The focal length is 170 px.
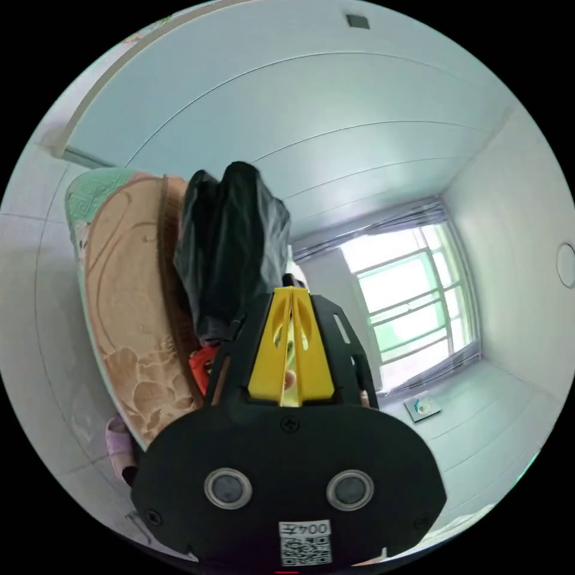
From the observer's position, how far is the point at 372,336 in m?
3.594

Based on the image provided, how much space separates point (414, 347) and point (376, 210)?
141.67 inches

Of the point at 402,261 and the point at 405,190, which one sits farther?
the point at 402,261

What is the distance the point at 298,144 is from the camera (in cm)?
152.5

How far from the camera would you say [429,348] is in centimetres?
342.6

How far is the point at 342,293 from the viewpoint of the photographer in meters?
3.758

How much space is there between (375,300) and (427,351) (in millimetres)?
2154

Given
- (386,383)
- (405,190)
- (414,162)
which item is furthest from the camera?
(386,383)

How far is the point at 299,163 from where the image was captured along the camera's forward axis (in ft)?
6.025

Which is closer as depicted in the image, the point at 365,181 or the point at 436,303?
the point at 365,181

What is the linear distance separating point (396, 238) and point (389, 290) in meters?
1.369

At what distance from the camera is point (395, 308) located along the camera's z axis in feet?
11.933

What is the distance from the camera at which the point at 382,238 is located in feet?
12.296

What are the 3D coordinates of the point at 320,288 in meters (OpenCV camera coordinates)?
(0.732, -0.105, 3.871)

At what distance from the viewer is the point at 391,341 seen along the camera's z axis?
11.883 ft

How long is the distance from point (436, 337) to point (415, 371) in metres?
1.078

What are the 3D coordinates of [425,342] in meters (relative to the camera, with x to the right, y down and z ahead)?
(3.589, 1.315, 3.461)

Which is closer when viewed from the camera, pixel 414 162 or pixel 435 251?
pixel 414 162

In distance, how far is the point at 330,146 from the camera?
1.632 m

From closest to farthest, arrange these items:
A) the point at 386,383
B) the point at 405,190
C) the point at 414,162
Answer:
1. the point at 414,162
2. the point at 405,190
3. the point at 386,383

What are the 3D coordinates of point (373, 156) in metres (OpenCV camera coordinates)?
(1.275, -2.056, 1.863)

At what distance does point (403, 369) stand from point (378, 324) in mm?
1501

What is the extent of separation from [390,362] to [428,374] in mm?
1224
